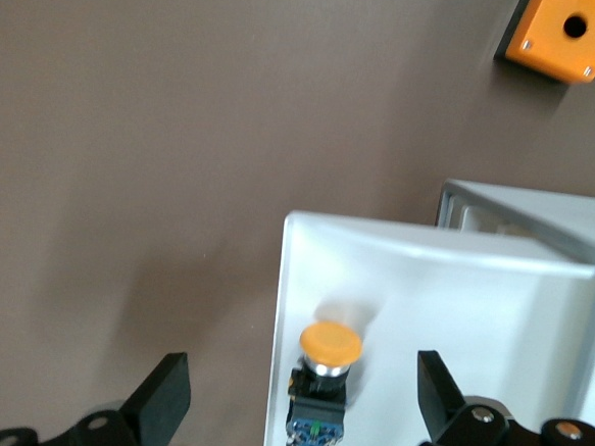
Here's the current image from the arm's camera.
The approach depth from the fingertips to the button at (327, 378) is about 6.8 cm.
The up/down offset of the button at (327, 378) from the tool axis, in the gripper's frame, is 4.7 cm down.
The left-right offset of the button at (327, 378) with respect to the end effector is 1.0 cm to the right.
